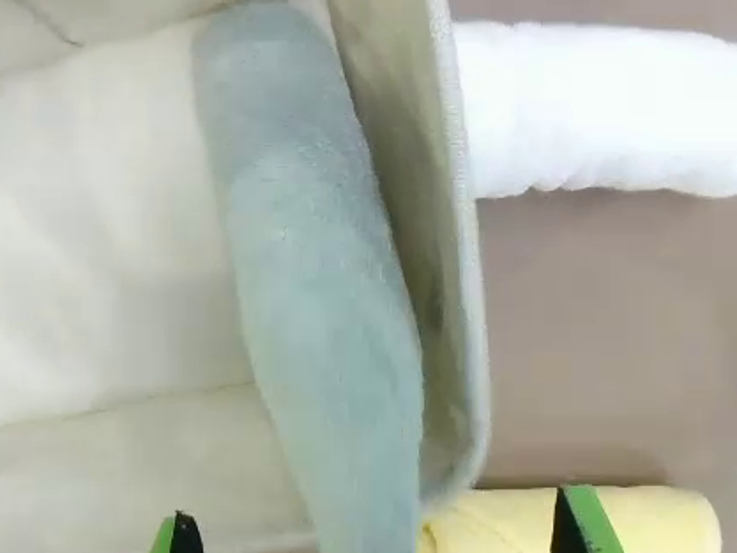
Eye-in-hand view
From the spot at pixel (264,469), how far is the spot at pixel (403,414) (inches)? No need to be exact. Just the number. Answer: 4
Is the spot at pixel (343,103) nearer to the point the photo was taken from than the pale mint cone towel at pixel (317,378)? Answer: nope
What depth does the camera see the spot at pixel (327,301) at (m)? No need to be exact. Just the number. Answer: 0.21
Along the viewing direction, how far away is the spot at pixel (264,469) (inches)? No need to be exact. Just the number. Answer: 10
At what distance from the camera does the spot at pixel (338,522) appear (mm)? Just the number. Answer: 171
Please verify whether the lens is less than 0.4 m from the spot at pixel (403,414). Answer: yep
